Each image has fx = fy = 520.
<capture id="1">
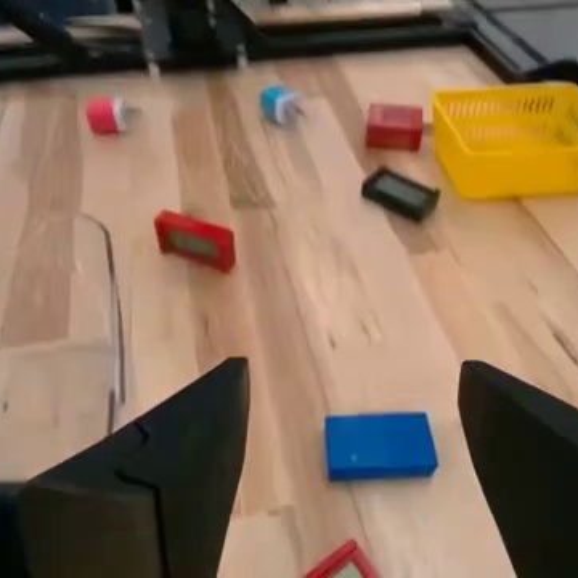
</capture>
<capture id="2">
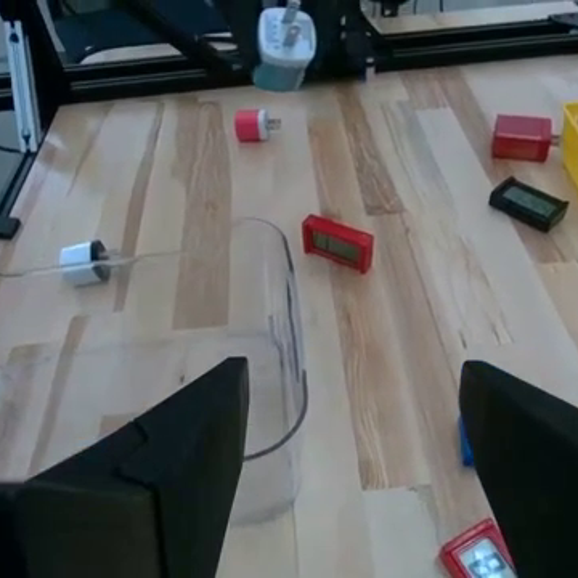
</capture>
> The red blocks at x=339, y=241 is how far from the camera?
approximately 44.6cm
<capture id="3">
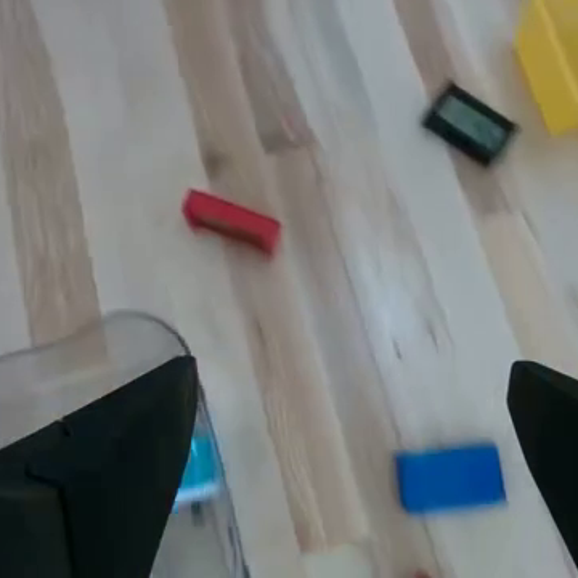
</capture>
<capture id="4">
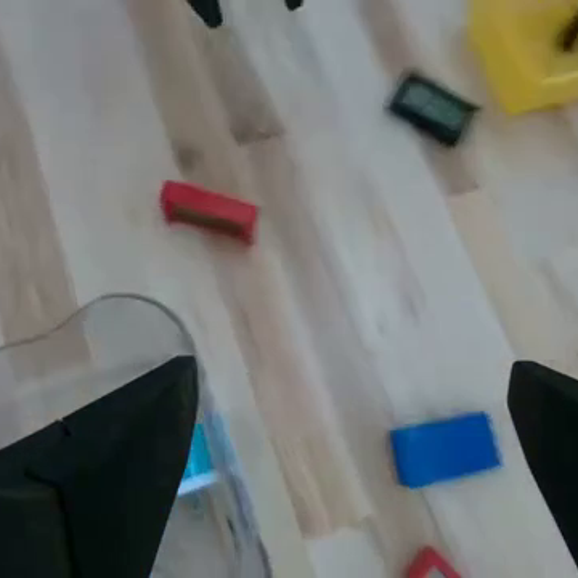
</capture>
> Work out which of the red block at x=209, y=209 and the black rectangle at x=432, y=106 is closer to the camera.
the red block
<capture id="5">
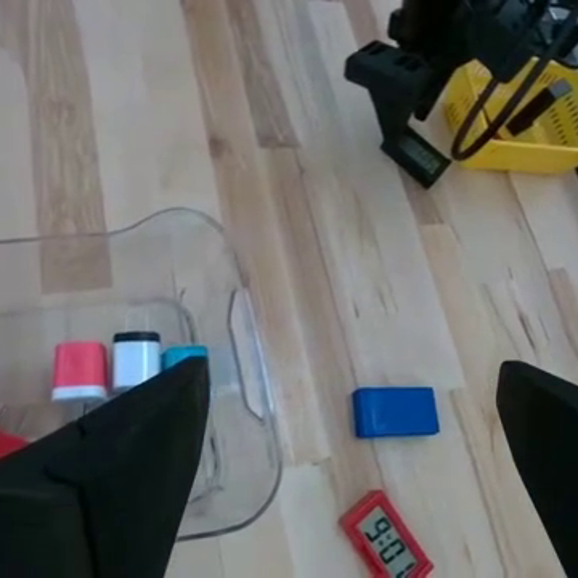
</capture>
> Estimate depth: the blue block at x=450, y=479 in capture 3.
approximately 31.3cm
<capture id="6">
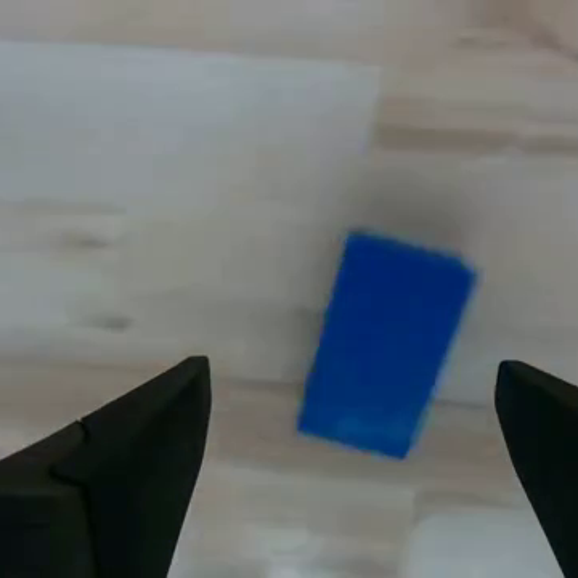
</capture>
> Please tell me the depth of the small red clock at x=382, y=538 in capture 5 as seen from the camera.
approximately 35.1cm
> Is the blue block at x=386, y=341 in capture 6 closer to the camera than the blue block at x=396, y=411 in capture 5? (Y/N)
Y
